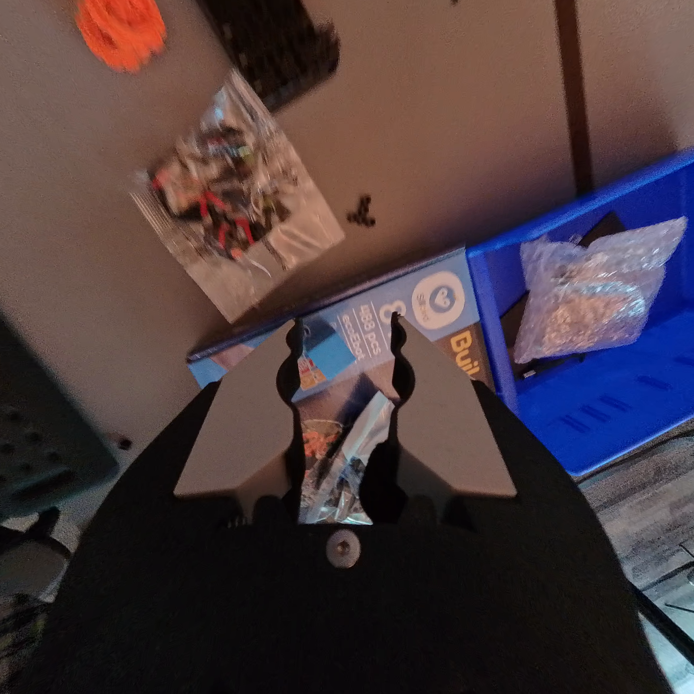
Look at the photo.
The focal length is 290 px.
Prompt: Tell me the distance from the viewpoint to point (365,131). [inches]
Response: About 9.4 inches

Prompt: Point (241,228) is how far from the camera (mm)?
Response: About 235 millimeters

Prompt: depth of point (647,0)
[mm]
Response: About 253 millimeters

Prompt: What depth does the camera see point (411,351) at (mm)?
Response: About 106 millimeters

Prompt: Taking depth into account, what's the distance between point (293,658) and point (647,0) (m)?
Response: About 0.485 meters

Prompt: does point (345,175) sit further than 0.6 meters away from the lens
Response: No

